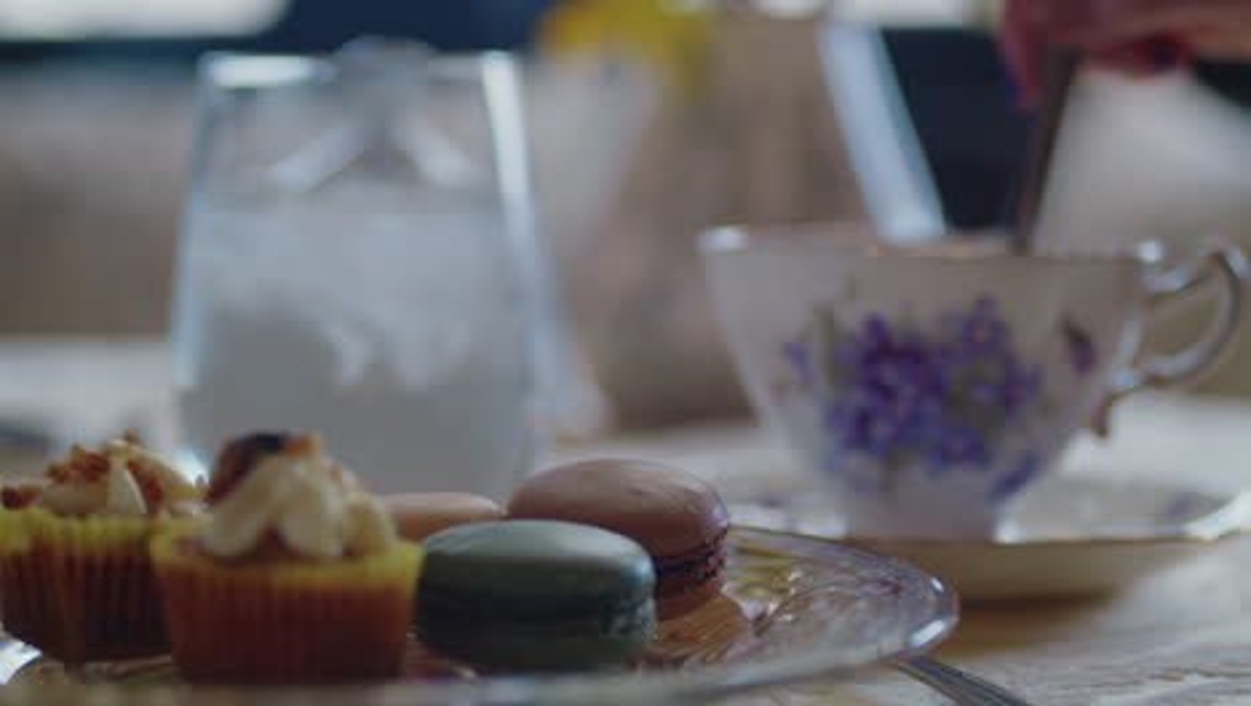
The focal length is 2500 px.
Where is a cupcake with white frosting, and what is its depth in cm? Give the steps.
Position in the image: (287, 573)
Opposite edges: (207, 522), (404, 645)
Span in the image = √((404 - 207)² + (645 - 522)²) = 232 px
True span ≈ 3.9 cm
Distance from the camera = focal length · true span / span in the image = 2500 · 3.9 / 232 = 42.0 cm
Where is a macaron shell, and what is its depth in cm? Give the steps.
Position in the image: (535, 595)
Opposite edges: (421, 592), (653, 603)
Span in the image = √((653 - 421)² + (603 - 592)²) = 232 px
True span ≈ 4.0 cm
Distance from the camera = focal length · true span / span in the image = 2500 · 4.0 / 232 = 43.1 cm
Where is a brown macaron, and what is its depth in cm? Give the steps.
Position in the image: (642, 520)
Opposite edges: (543, 472), (723, 560)
Span in the image = √((723 - 543)² + (560 - 472)²) = 200 px
True span ≈ 3.8 cm
Distance from the camera = focal length · true span / span in the image = 2500 · 3.8 / 200 = 47.5 cm
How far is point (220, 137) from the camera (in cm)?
64.5
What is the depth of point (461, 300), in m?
0.64
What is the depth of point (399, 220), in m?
0.63
